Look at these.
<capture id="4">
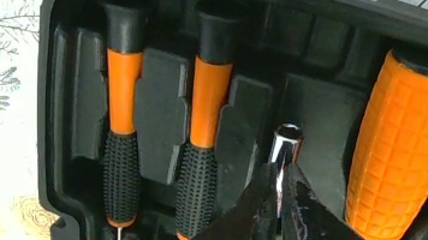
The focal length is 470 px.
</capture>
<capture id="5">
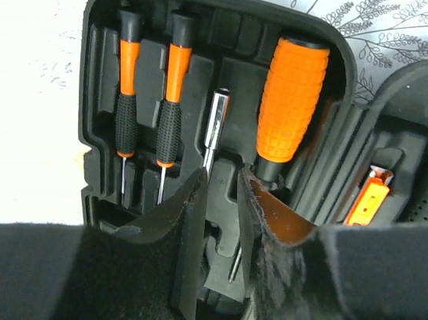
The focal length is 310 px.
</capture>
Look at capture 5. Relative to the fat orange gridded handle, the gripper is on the left.
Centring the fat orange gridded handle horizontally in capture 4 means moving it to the left.
